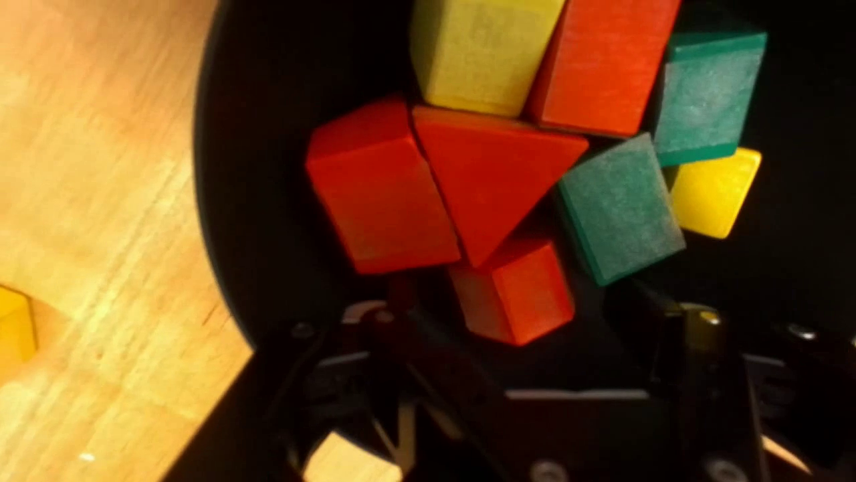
If the dull yellow block at <492, 61> is towed to the left on screen, is it being pulled toward the green block at <622, 204>? No.
Moving your eyes upward from the bottom of the picture, which do you hit first: the small red block at <521, 294> or the red triangular block at <494, 173>? The small red block.
Which side should I shove the green block at <622, 204> from, left or right, so it slides out of the frame across the more distant side edge? Right.
If columns are counted from the image's left edge, is the small yellow block at <715, 191>'s column number minus the dull yellow block at <492, 61>'s positive or negative? Positive.
Quick one: tapping the red triangular block at <494, 173> to move it farther from the small yellow block at <715, 191>. right or left side, as seen in the image? Right.
